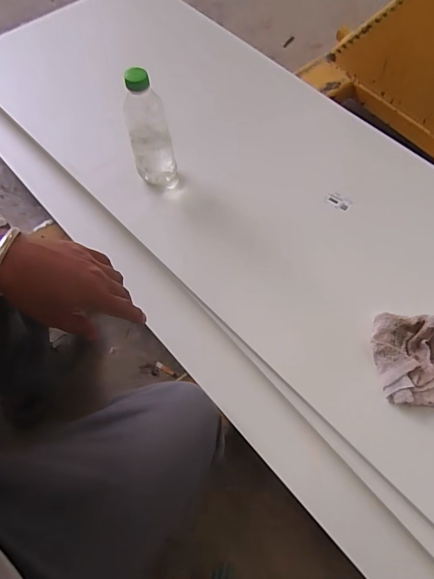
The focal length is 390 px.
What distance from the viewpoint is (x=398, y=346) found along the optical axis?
63.1 cm

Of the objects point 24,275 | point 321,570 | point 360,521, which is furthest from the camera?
point 321,570

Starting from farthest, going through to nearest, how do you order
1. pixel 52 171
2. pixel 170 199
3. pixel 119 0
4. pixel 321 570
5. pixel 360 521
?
pixel 119 0 → pixel 52 171 → pixel 170 199 → pixel 321 570 → pixel 360 521

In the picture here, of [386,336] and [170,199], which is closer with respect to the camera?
[386,336]

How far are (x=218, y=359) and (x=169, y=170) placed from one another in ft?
1.397

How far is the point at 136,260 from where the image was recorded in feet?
2.604

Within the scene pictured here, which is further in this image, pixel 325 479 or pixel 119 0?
pixel 119 0

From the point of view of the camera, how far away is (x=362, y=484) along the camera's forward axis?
590 mm

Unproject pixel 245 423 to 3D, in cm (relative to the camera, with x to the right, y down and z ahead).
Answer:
(5.2, 23.9, 67.1)

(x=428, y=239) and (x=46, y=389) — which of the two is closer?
(x=46, y=389)

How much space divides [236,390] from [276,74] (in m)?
0.948

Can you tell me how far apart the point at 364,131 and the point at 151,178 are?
0.520 m

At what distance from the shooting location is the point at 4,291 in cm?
38.1

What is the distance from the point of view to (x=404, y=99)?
3.450ft

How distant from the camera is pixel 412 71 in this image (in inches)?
39.54

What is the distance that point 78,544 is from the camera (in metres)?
0.455

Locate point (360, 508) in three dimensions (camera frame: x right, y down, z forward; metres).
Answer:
(0.231, 0.351, 0.580)

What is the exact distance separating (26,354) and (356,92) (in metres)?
1.101

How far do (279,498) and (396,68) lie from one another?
1.086m

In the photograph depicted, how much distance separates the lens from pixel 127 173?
86.5 centimetres

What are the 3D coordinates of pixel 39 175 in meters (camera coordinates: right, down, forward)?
(-0.408, -0.258, 0.961)

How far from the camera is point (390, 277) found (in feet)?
3.108

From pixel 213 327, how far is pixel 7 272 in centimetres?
39.4
